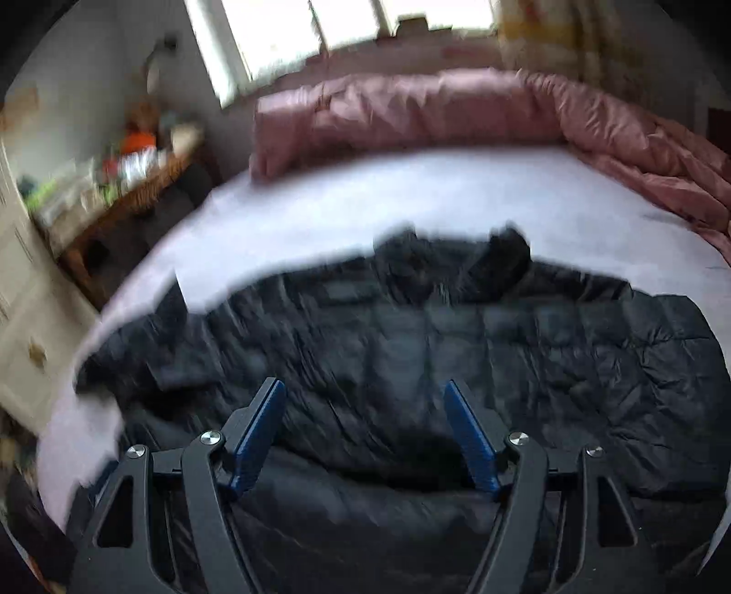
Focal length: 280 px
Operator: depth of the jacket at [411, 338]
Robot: Roughly 23.1 centimeters.
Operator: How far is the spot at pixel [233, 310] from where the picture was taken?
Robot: Roughly 31.6 centimeters.
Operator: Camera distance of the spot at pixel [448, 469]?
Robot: Roughly 15.3 centimeters.
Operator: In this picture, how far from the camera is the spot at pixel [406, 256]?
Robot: Roughly 28.9 centimeters.
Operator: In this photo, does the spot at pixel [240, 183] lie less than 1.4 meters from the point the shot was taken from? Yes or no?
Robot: Yes.
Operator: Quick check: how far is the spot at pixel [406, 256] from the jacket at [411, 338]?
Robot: Roughly 9.8 centimeters.
